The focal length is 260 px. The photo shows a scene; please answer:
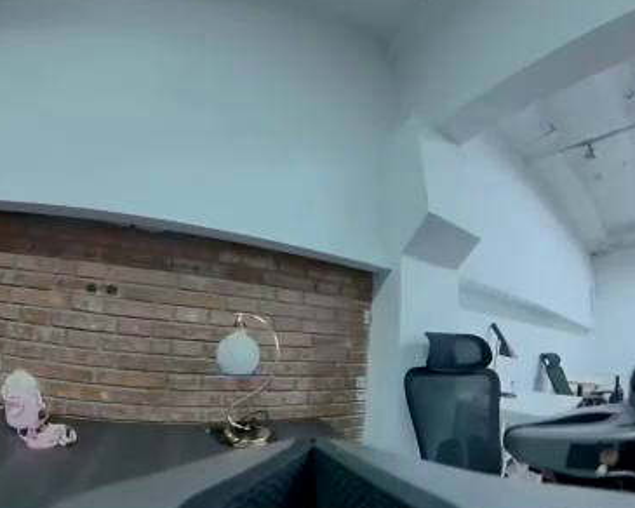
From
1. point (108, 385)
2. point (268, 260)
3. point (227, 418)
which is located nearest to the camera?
point (108, 385)

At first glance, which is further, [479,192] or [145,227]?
[479,192]

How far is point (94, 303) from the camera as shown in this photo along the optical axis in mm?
704

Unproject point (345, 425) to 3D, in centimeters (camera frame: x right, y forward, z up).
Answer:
(12.6, 98.6, -74.6)

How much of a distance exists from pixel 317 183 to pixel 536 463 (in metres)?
1.053

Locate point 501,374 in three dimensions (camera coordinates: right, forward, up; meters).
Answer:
(1.319, 1.491, -0.795)

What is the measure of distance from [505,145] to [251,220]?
278.9 cm

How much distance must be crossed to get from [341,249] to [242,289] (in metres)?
0.412

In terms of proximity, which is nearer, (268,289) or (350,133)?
(268,289)

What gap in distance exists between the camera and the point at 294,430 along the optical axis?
77.7 cm

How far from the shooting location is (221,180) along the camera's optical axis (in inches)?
34.79

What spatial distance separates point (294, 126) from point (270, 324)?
821 millimetres

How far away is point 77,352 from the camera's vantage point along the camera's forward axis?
631 mm

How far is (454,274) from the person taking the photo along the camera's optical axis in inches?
49.38

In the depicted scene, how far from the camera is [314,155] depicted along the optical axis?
1096 millimetres

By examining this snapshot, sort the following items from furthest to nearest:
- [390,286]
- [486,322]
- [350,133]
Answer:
1. [486,322]
2. [350,133]
3. [390,286]

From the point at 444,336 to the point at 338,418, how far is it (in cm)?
57.6

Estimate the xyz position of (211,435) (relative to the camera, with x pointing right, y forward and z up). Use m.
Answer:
(-0.337, 0.652, -0.551)

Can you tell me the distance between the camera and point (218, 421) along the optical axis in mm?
768

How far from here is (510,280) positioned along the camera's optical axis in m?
1.684

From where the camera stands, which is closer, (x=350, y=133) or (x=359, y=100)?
(x=350, y=133)

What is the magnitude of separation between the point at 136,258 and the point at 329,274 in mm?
758

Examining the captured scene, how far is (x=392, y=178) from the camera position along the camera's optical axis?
1.250m
